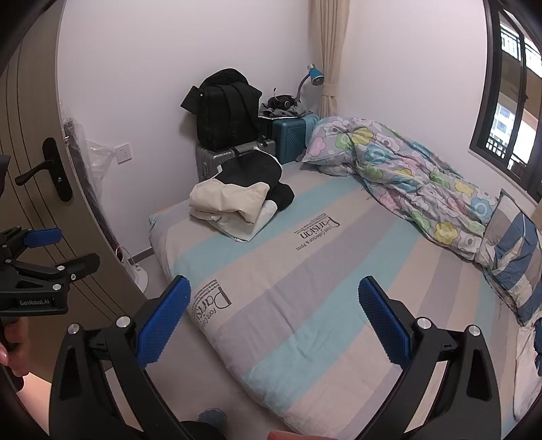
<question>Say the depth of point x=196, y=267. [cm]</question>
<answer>about 61.7 cm</answer>
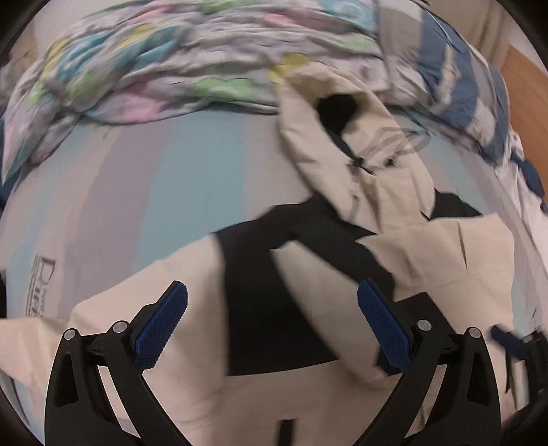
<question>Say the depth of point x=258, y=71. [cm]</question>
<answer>about 32.7 cm</answer>
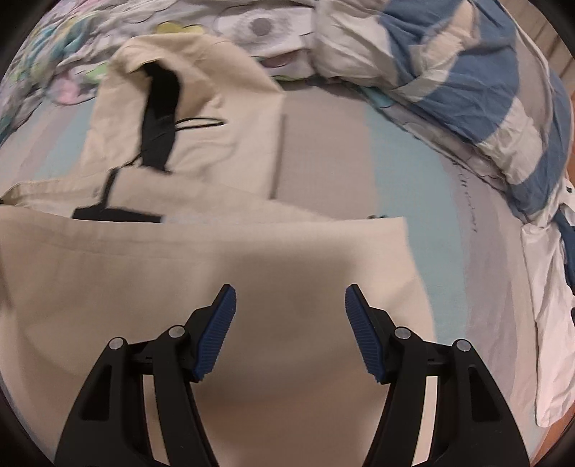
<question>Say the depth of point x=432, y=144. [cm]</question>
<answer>about 30.9 cm</answer>
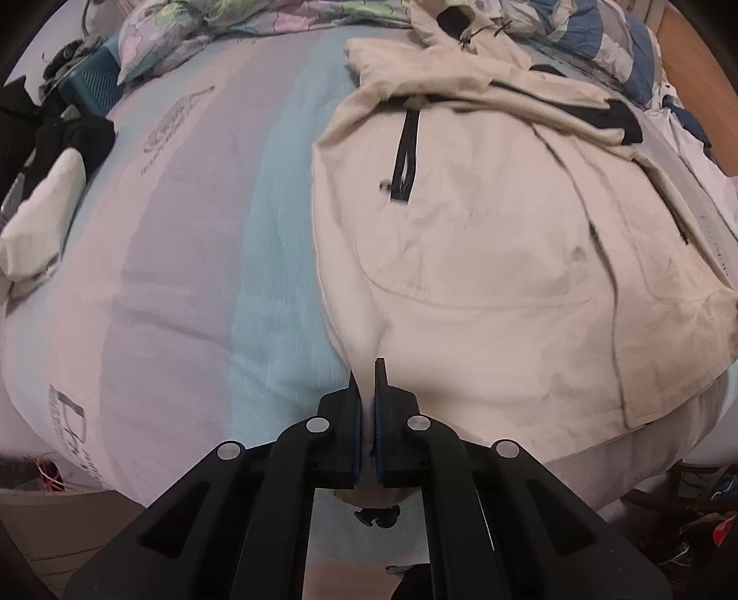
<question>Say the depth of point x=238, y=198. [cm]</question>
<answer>about 23.0 cm</answer>
